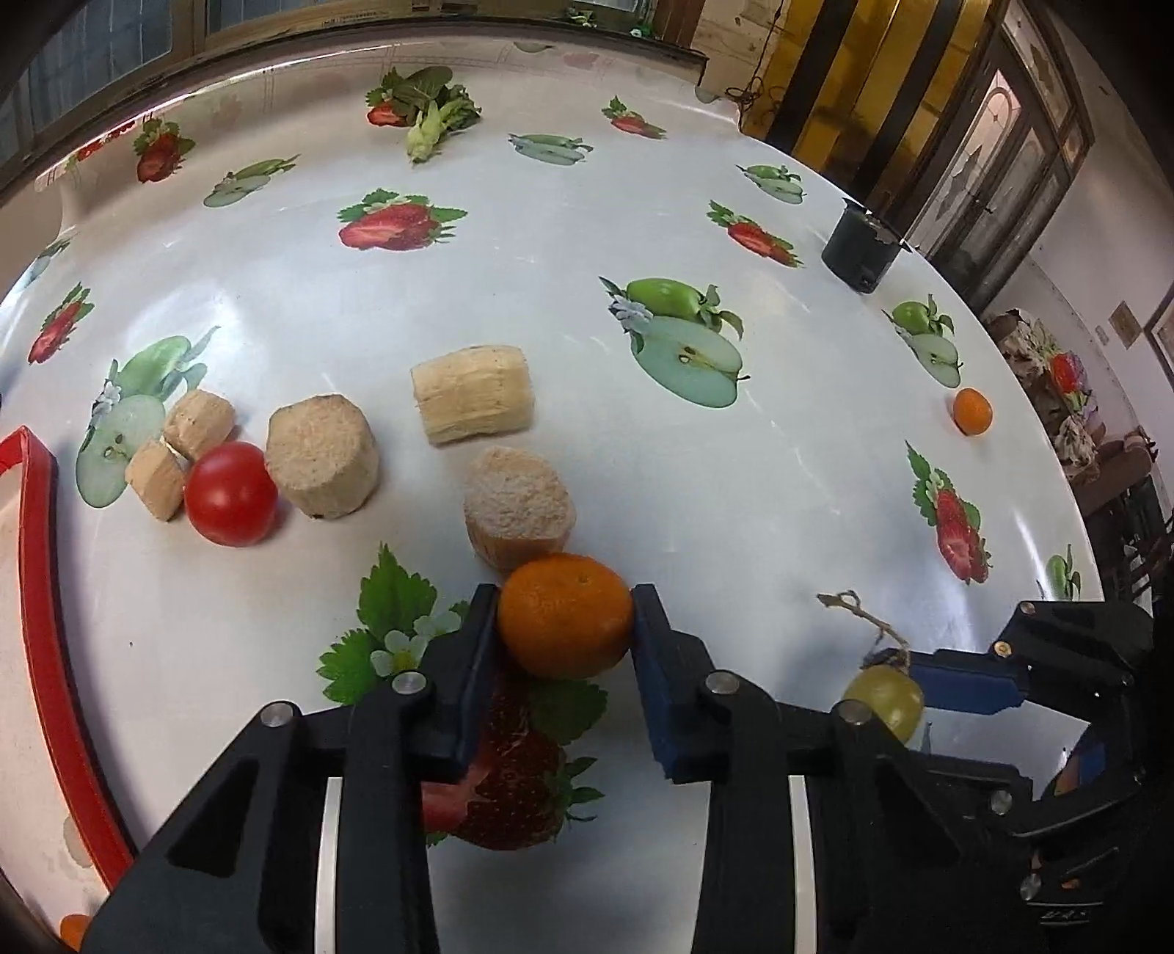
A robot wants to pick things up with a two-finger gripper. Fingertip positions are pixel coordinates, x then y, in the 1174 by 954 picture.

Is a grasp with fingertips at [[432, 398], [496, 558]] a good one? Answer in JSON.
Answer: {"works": false, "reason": "misses"}

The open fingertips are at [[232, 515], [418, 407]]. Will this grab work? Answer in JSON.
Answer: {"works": false, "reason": "blocked"}

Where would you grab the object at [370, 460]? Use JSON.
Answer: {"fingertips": [[260, 515], [406, 435]]}

